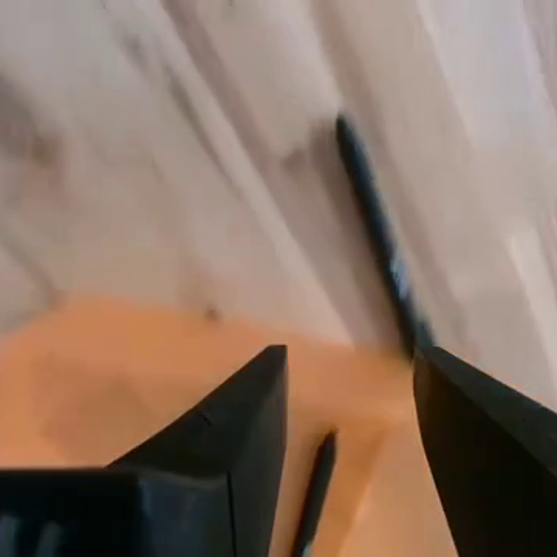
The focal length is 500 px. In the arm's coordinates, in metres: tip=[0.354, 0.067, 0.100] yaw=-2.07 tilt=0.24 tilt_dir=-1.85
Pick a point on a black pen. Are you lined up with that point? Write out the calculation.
Black pen: pixel (322, 471)
Going straight down, the gripper lands at: (272, 246)
Error right in the picture ≈ 0.023 m
Error up in the picture ≈ -0.116 m
Picture right, in the arm's axes = (cos(yaw), sin(yaw)) = (cos(-2.07), sin(-2.07)) = (-0.479, -0.878)
Picture up, in the arm's axes = (-sin(yaw), cos(yaw)) = (0.878, -0.479)
Move = error right * picture right + error up * picture up = 0.023 * (-0.479, -0.878) + (-0.116) * (0.878, -0.479) = (-0.113, 0.035) m
Target = tip + move = (0.354, 0.067) + (-0.113, 0.035) = (0.241, 0.102) m
Distance to move = sqrt((-0.113)^2 + 0.035^2) = 0.118 m
Lined up (within 0.02 m)? 0.118 >= 0.02, so no
